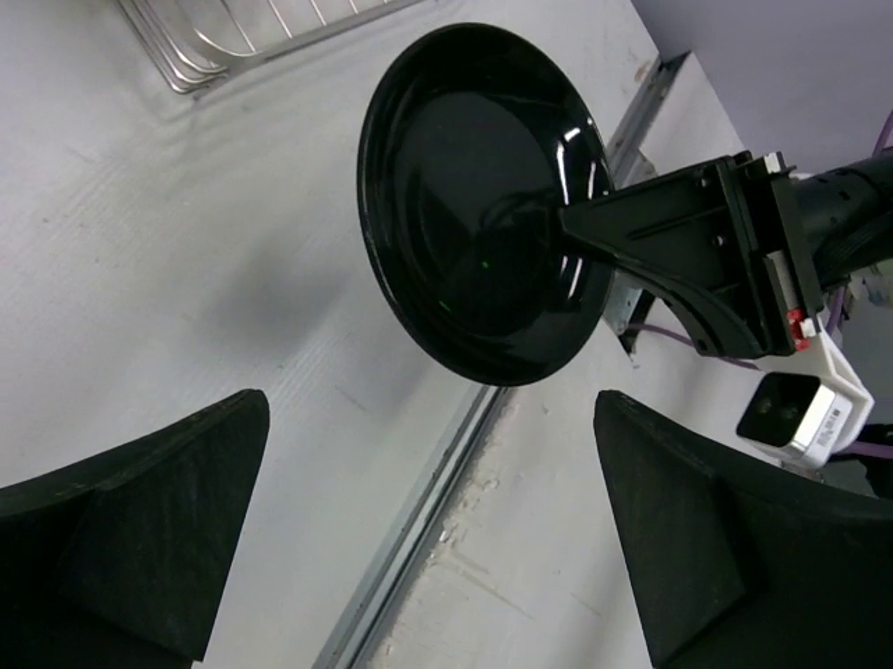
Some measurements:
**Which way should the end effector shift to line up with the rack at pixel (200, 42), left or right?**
left

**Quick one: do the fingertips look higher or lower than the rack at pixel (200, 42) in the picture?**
lower

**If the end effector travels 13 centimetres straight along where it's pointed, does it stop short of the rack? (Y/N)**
Y

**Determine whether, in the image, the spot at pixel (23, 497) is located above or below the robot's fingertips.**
below

